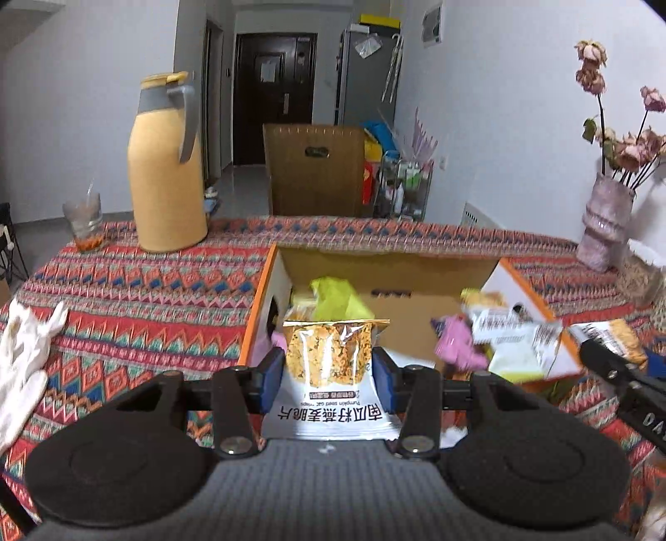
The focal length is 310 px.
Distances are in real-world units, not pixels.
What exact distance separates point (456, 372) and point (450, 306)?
160mm

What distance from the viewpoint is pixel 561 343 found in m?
0.260

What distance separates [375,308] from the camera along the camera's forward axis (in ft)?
1.316

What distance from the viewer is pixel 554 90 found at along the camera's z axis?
75.0 cm

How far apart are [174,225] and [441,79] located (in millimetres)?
1983

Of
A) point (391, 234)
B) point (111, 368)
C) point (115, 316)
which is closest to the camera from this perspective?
point (111, 368)

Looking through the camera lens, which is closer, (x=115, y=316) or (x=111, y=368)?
(x=111, y=368)

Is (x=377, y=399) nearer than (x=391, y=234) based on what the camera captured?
Yes

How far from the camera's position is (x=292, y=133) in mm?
1040

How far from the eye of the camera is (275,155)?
1.032 m

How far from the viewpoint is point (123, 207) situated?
95.25 inches

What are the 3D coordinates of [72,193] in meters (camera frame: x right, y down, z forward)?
(-2.569, -0.849, 2.254)

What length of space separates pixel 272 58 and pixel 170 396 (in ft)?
15.915

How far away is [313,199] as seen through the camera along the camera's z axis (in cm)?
114.4

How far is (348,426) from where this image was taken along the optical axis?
0.388 ft

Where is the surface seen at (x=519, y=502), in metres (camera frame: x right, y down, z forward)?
(0.033, 0.039, 0.035)

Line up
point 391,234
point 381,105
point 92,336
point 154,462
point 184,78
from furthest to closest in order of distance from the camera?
point 381,105 → point 391,234 → point 184,78 → point 92,336 → point 154,462

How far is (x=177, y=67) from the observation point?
196.0 cm

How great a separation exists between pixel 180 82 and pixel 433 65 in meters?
2.048

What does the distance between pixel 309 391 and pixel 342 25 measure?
193.98 inches

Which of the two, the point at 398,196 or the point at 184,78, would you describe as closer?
the point at 184,78

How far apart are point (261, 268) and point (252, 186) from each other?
326.0 centimetres

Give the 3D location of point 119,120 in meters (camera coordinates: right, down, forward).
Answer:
(-1.823, -1.382, 2.006)
